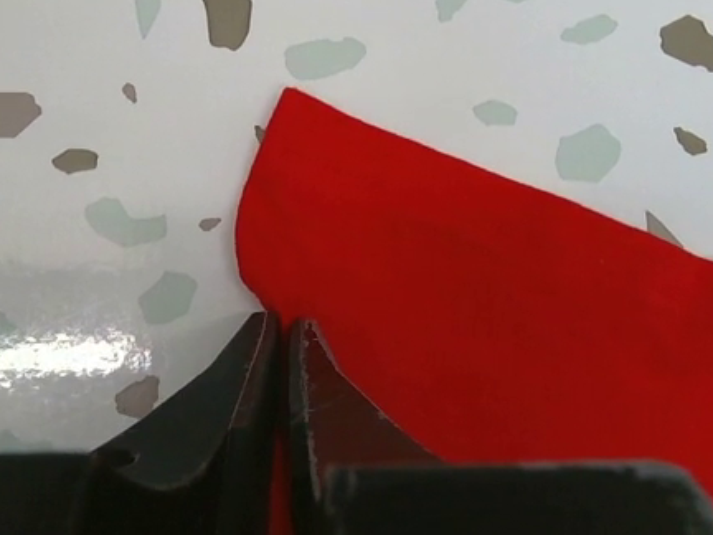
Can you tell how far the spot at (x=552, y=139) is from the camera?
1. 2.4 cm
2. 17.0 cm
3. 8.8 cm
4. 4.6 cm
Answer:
2. 17.0 cm
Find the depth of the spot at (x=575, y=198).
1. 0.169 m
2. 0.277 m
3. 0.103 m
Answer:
1. 0.169 m
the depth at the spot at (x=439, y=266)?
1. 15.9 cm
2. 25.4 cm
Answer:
1. 15.9 cm
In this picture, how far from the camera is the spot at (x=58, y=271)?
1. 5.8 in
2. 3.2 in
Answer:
1. 5.8 in
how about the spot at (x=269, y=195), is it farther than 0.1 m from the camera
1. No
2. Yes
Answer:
2. Yes
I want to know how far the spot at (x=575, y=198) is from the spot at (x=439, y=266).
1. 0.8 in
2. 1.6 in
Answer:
2. 1.6 in
